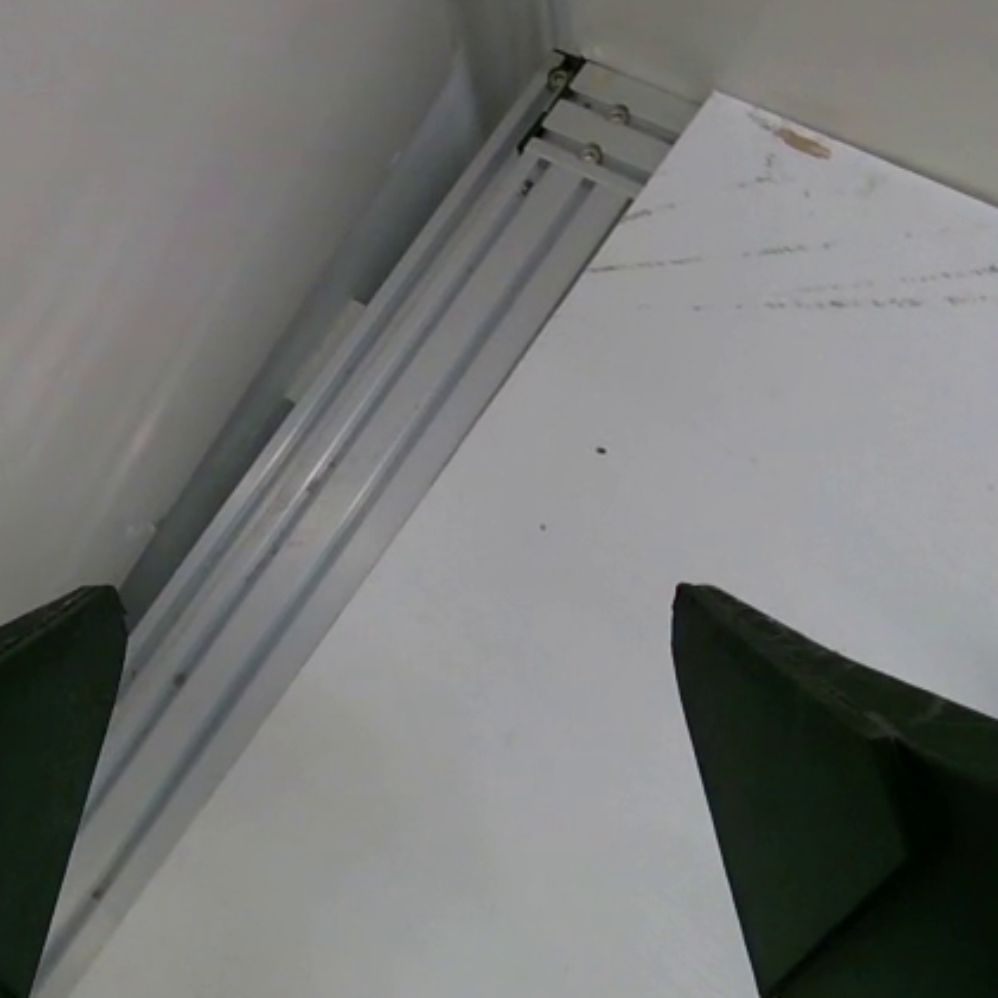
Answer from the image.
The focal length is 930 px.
end effector approach distance the aluminium rail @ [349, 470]: 9.8in.
end effector lateral offset to the aluminium rail: Left 1.4in.
